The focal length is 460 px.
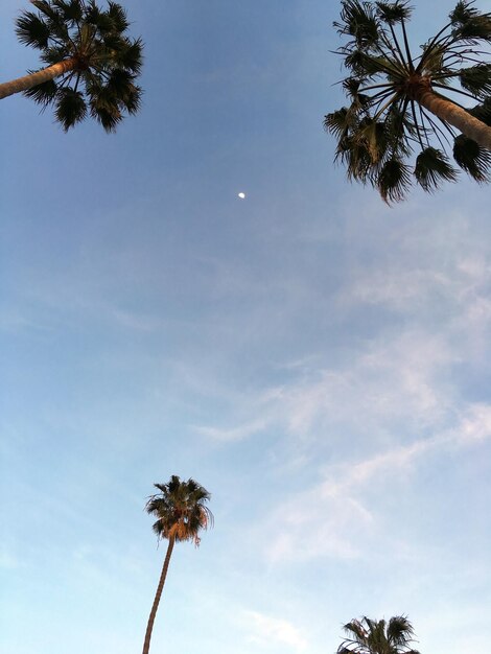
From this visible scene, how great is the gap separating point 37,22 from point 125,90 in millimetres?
3367

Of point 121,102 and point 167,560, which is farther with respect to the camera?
point 167,560

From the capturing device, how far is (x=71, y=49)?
15398 mm

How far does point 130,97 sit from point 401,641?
2545 centimetres

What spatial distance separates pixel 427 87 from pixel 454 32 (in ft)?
4.85

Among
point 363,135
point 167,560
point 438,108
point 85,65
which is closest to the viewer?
point 438,108

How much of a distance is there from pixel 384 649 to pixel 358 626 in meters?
1.33

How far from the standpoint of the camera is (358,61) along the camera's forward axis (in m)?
12.4

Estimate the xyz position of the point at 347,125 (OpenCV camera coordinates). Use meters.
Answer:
(2.78, -5.48, 12.55)

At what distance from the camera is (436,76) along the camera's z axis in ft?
38.6

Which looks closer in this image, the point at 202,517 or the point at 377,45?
the point at 377,45

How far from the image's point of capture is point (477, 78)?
11539mm

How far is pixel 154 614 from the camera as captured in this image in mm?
23891

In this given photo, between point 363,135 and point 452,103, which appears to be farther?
point 363,135

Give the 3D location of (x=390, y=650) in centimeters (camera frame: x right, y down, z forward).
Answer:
(633, 1413, 2014)

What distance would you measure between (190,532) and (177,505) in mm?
1802

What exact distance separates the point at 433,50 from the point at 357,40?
206cm

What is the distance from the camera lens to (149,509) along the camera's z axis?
28547 mm

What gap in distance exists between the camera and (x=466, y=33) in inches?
444

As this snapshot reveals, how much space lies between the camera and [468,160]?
12.2 meters

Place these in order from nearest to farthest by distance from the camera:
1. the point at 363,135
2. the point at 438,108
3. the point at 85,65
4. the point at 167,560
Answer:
the point at 438,108, the point at 363,135, the point at 85,65, the point at 167,560

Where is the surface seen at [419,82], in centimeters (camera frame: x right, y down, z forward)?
(432, -608, 1144)

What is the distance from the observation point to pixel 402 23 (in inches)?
480
